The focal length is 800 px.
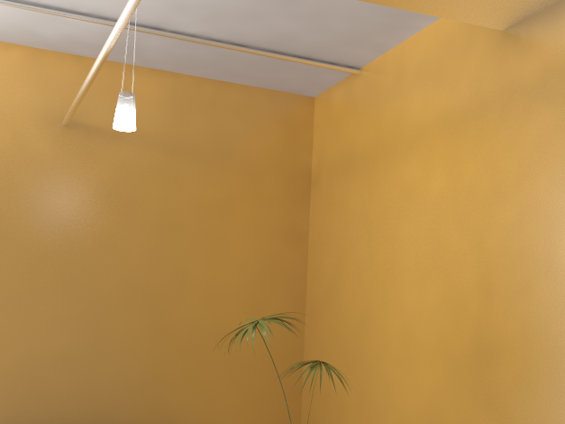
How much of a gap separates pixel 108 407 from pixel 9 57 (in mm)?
3536

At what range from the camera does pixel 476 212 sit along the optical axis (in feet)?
19.6

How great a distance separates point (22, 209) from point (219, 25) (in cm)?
258

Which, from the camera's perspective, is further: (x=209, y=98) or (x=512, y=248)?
(x=209, y=98)

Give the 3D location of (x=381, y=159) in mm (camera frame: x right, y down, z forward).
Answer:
(927, -492, 7466)

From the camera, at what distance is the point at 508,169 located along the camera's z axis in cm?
568

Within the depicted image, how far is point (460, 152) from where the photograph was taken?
247 inches

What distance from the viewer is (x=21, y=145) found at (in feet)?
25.6

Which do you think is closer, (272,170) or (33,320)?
(33,320)

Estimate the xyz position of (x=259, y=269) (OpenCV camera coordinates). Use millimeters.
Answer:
(-250, 615, 8560)

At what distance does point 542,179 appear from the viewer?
17.5 ft

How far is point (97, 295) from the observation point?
7.88 m

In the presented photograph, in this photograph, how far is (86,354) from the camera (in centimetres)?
776

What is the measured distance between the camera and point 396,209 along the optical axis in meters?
7.11

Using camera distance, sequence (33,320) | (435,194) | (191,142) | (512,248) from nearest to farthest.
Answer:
(512,248), (435,194), (33,320), (191,142)

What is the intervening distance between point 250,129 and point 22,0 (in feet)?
9.15

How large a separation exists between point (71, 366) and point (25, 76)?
2860 mm

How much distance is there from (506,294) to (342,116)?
334cm

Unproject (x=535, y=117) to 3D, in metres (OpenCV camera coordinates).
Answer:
(1.74, -0.65, 5.47)

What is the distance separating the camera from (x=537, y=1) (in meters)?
5.40

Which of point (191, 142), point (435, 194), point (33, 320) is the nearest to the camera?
point (435, 194)

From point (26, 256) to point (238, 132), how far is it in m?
2.56
